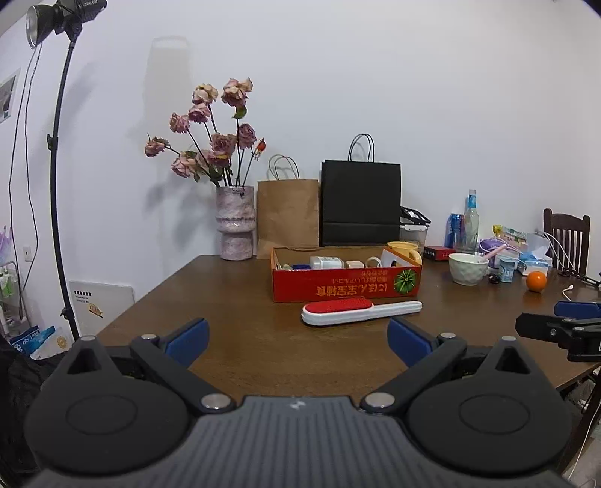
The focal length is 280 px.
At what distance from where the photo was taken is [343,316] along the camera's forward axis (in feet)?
1.510

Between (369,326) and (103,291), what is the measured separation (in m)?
1.172

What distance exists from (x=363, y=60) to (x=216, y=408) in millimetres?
1129

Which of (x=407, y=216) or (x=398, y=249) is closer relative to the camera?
(x=398, y=249)

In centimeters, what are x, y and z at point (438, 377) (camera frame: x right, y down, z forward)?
(4.2, 3.8, 7.0)

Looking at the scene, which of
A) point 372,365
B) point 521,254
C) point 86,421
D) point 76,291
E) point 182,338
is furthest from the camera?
point 76,291

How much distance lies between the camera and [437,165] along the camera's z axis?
938 millimetres

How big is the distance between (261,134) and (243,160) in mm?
110

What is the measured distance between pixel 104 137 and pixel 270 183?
2.544 feet

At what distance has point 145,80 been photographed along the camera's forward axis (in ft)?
2.843

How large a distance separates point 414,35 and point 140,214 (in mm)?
1336

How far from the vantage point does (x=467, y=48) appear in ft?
2.688

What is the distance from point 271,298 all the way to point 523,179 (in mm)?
1201

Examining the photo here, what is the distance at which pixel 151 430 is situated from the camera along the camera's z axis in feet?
0.143

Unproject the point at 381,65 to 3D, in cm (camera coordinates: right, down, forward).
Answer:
(31.0, -70.2, 86.0)

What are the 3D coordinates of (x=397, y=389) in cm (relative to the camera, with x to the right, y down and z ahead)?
(2.6, 3.7, 6.4)

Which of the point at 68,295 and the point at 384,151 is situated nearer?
the point at 384,151

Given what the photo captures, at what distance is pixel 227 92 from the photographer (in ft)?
1.964

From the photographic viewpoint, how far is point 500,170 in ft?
3.049

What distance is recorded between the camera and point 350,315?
18.22 inches

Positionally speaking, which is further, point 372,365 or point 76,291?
point 76,291

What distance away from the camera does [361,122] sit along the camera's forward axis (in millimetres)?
912

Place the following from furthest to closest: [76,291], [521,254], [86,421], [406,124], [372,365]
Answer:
[76,291] → [406,124] → [521,254] → [372,365] → [86,421]
